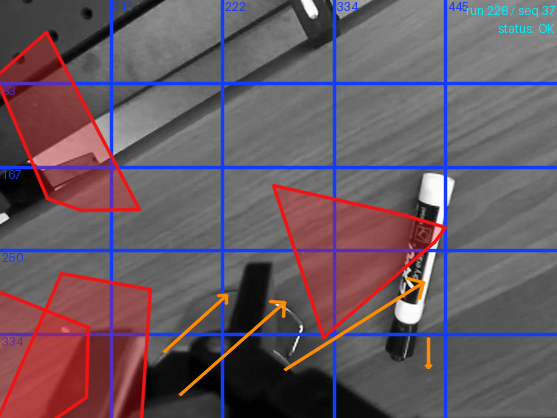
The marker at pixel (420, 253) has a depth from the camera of 355 mm.
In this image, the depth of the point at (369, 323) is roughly 384 mm.
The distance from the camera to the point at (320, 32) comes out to 331 mm.
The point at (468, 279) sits 368 mm from the camera.
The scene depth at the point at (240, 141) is 363 mm.
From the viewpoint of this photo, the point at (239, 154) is 365 mm away.
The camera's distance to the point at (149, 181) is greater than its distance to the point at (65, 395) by 278 mm.
